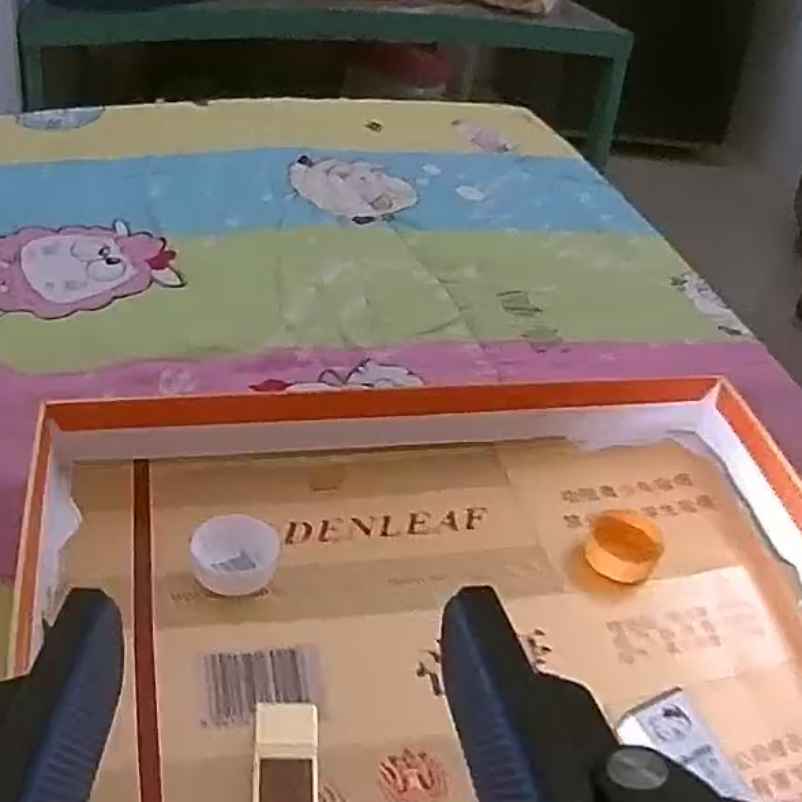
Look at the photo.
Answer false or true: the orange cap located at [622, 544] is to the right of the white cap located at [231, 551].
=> True
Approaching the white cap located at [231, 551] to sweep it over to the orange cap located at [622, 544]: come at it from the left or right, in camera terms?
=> Left
